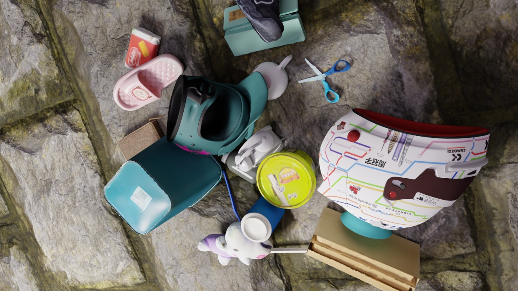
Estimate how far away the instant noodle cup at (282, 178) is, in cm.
92.5
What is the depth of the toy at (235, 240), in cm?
101.7
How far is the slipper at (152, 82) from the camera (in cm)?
99.2
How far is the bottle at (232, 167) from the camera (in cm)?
98.2
